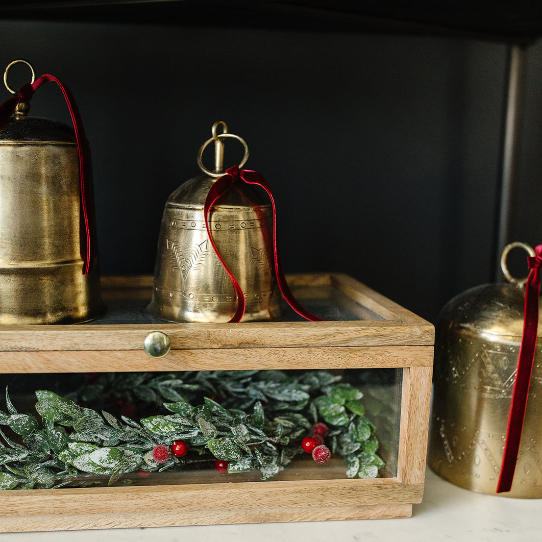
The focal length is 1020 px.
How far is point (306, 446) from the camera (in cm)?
66.5
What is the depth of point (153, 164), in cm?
85.7
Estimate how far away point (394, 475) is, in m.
0.644
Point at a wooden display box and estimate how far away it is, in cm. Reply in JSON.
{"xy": [121, 349], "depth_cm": 60.7}
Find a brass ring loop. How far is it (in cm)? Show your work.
Pixel: (218, 138)
Opposite edges: (196, 163), (244, 140)
Size in the image = sqrt((244 - 196)^2 + (163 - 140)^2) = 53 px
Real size ≈ 3.5 cm
Distance = focal length * real size / size in the image = 1020 * 3.5 / 53 = 67.4 cm
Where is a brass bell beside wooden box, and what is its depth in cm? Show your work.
Pixel: (25, 222)
Opposite edges: (14, 63), (31, 321)
Size in the image = sqrt((31 - 14)^2 + (321 - 63)^2) = 259 px
Real size ≈ 16.3 cm
Distance = focal length * real size / size in the image = 1020 * 16.3 / 259 = 64.2 cm
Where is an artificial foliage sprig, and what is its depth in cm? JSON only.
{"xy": [138, 445], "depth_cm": 64.4}
